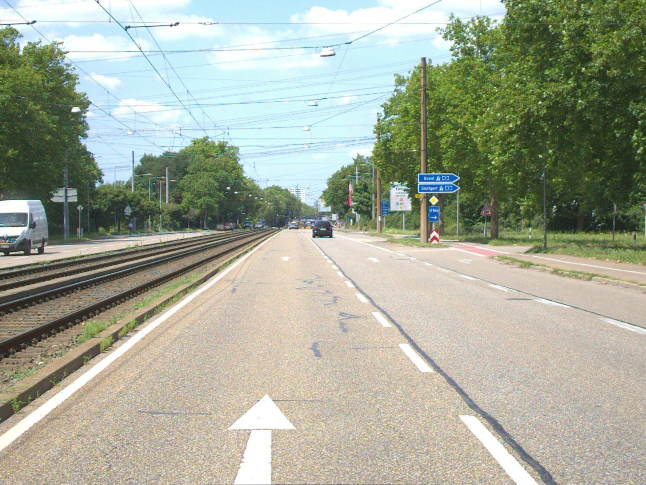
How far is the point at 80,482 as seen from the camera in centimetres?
812

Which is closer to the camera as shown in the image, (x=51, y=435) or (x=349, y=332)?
(x=51, y=435)

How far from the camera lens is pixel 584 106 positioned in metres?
59.9

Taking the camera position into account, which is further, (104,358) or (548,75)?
(548,75)

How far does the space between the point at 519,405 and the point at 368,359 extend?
12.8 feet

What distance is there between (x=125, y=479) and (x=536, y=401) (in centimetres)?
485

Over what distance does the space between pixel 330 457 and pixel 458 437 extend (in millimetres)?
1299

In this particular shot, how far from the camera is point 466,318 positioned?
21940mm

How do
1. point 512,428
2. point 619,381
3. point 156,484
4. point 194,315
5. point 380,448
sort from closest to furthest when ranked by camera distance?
point 156,484, point 380,448, point 512,428, point 619,381, point 194,315

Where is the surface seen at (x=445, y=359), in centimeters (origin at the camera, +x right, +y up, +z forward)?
(136, -130, 1543)

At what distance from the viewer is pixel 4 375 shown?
1370 cm

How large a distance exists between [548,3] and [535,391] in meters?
40.8

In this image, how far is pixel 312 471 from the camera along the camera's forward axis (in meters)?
8.45

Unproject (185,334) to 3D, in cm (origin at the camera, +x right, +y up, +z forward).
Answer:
(-180, -120, 1819)

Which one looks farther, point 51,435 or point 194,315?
point 194,315

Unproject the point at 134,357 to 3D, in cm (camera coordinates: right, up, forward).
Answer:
(-206, -125, 1507)

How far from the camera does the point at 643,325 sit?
20.8 m

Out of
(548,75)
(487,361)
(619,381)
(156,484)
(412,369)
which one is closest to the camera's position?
(156,484)

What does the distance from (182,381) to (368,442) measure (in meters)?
3.72

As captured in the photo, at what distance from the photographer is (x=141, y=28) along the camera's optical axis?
30193 millimetres

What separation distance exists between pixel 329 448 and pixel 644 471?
2089mm

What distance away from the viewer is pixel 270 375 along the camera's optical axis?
13606 millimetres

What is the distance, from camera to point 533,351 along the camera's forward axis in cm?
1646
